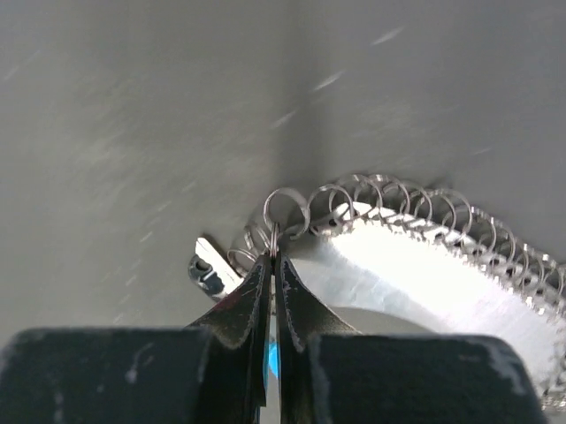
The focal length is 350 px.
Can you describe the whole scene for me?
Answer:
A black two-fingered gripper reaches in from the bottom of the view over a plain grey surface with some faint light reflections. Just beyond its fingertips, a thin looped wire or cord coils along the edge of a pale, shiny object. A small dark piece with a light strip sits to the left of the fingertips, and a bit of bright blue shows near the fingers.
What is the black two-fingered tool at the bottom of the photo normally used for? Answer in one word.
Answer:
Gripping
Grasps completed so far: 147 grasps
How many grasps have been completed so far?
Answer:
147 grasps
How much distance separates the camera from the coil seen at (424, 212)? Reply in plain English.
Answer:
The coil seen at (424, 212) appears at a camera distance of 15.2 cm.
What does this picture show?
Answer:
It shows a black gripper with its fingertips close to a coiled wire or cord that runs along a pale, shiny object on a grey surface.
